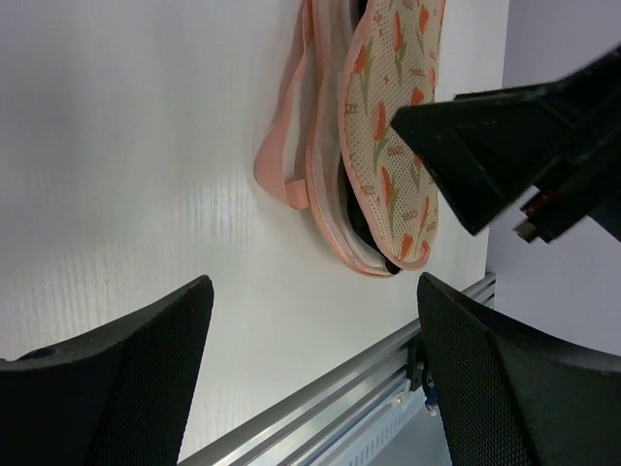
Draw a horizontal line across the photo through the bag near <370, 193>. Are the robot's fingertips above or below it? Below
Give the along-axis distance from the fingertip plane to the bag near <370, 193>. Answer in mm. ~104 mm
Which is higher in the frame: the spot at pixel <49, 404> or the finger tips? The finger tips
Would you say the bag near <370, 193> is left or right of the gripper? Right
